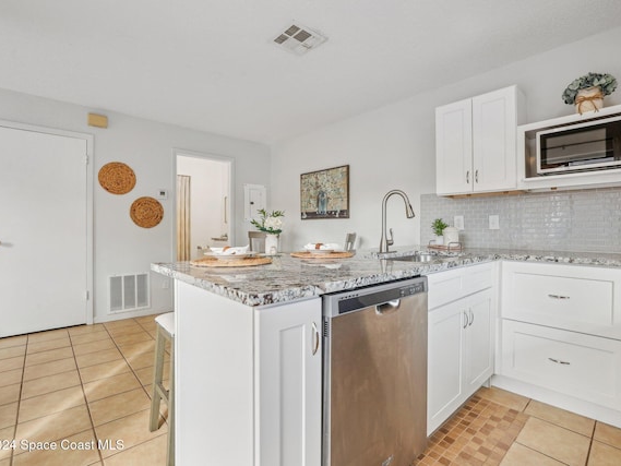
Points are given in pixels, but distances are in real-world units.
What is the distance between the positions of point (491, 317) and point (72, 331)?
12.8 feet

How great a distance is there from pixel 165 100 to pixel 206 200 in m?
2.94

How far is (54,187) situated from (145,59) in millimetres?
1820

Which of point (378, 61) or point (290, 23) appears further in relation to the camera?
point (378, 61)

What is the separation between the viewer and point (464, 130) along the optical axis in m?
2.46

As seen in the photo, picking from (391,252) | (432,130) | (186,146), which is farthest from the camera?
(186,146)

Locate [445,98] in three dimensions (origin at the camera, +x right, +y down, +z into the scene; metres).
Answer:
(1.27, -1.25, 2.93)

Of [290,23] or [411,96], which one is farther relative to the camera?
[411,96]

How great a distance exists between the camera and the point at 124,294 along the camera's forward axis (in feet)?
12.7

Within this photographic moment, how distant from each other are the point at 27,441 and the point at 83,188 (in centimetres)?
265

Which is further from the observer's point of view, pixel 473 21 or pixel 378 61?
pixel 378 61

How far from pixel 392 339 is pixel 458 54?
7.53 ft

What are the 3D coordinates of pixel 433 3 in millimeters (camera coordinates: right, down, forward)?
(738, -1368, 1878)

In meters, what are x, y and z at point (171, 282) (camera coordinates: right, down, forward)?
(-1.78, 0.63, 4.21)

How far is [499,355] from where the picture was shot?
200cm

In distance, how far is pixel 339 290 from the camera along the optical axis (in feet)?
3.41

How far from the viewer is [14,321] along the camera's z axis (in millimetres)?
3253

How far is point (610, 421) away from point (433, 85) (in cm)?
276

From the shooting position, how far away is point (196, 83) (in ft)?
9.86

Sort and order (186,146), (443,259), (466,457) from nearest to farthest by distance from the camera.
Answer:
(466,457) < (443,259) < (186,146)

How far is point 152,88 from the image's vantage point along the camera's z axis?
123 inches

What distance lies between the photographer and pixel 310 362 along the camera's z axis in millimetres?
945

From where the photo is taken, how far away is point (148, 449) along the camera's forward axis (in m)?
1.59
